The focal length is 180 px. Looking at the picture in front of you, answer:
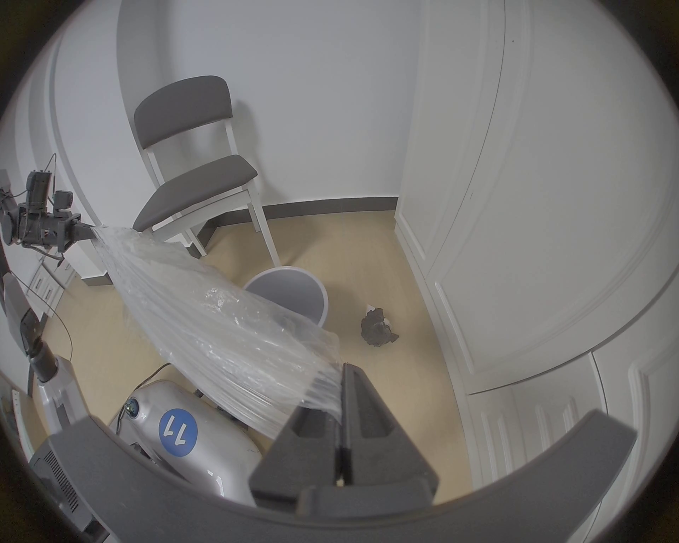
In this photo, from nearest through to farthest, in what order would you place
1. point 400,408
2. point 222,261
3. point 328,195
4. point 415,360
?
1. point 400,408
2. point 415,360
3. point 222,261
4. point 328,195

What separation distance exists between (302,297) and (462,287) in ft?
1.47

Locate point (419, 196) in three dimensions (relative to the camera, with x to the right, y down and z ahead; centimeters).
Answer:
(28.9, -27.1, 59.7)

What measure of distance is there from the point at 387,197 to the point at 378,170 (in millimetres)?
175

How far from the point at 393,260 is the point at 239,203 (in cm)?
65.2

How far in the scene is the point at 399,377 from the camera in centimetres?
50.1

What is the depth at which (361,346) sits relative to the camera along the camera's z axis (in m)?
0.57

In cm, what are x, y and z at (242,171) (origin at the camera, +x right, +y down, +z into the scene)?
(-27.9, -28.8, 44.5)

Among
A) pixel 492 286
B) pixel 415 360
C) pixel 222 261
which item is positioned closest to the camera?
pixel 492 286

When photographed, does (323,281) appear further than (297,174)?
No

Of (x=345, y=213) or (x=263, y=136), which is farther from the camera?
(x=345, y=213)

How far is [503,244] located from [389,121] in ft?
2.51

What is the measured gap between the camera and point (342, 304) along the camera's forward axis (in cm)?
67.2

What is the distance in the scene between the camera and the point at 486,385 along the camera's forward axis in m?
0.30

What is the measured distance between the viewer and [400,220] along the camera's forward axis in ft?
2.61

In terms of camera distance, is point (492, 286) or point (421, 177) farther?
point (421, 177)

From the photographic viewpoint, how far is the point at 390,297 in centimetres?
69.0

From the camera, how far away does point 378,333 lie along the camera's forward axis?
0.45 m

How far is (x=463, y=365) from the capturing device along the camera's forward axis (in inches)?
15.86

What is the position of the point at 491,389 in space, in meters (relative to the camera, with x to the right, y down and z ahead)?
(0.341, 0.264, 0.287)

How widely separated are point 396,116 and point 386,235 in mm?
591

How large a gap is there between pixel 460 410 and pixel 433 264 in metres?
0.47

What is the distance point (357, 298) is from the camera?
0.69 meters
